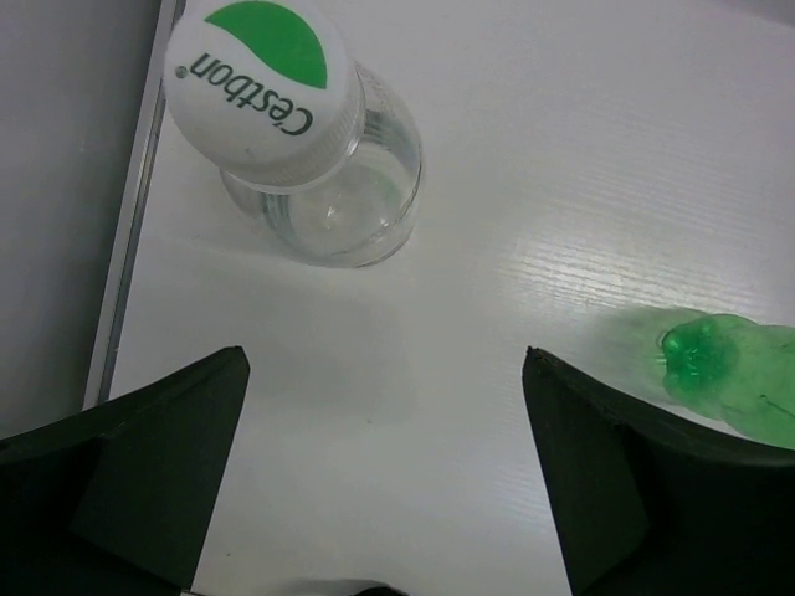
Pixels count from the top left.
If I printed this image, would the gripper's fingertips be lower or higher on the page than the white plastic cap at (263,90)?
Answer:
lower
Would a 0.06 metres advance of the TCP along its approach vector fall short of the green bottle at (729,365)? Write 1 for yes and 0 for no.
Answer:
0
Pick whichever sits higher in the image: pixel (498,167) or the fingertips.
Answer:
pixel (498,167)
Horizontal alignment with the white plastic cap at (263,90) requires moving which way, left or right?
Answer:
left
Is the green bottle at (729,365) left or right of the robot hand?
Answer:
right
